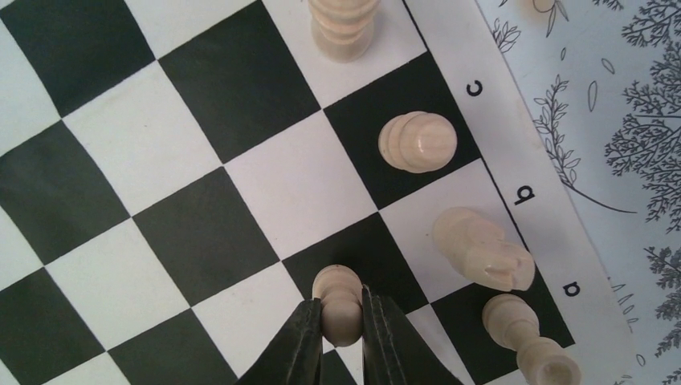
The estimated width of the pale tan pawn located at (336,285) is 0.010 m.
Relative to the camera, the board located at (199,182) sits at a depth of 0.113 m.
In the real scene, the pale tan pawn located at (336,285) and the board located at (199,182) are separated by 0.056 m, point to point.
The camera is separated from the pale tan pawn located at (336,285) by 0.101 m.
